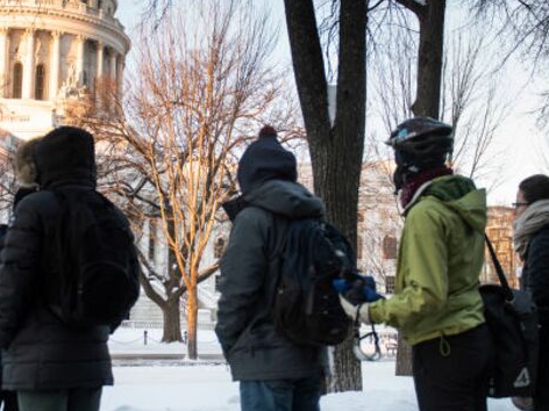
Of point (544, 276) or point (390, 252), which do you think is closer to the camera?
point (544, 276)

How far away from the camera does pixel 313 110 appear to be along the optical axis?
29.8 ft

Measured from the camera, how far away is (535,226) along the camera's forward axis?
15.6 ft

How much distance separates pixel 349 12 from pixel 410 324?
5.54 m

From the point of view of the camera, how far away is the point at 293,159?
15.3 ft

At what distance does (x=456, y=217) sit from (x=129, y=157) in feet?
106

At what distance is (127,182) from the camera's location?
36827 millimetres

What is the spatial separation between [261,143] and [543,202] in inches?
51.6

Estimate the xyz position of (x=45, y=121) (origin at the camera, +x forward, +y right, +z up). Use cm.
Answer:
(7852, -1764, 651)

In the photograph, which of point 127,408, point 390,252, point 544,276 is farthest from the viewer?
point 390,252

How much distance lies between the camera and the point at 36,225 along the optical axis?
4295mm

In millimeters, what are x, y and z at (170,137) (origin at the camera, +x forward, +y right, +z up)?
(32879, -3347, 2181)

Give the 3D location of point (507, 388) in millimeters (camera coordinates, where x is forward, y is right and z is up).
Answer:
(4311, 947, -747)

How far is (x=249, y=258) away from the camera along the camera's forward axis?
4.39 m

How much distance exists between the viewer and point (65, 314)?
425 cm

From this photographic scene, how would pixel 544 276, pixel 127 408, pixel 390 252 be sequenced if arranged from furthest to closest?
1. pixel 390 252
2. pixel 127 408
3. pixel 544 276

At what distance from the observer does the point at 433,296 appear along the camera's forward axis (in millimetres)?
4000

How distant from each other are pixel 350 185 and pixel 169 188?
993 inches

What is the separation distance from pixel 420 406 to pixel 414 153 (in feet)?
3.39

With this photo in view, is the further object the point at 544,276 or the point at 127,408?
the point at 127,408

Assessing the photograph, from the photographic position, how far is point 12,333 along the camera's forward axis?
4.30m

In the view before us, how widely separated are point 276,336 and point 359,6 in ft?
17.8
